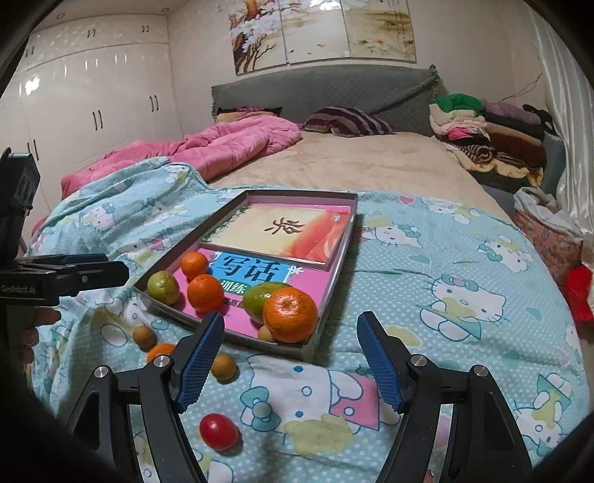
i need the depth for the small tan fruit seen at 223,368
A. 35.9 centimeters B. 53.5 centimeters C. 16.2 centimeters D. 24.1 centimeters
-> C
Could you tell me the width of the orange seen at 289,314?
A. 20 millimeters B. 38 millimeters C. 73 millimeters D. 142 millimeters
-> B
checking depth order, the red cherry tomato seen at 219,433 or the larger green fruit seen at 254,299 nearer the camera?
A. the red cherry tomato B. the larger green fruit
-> A
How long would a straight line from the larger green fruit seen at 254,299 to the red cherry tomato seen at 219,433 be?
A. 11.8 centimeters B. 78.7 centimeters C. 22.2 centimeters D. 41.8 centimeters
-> A
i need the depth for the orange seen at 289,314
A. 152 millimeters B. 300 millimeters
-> A
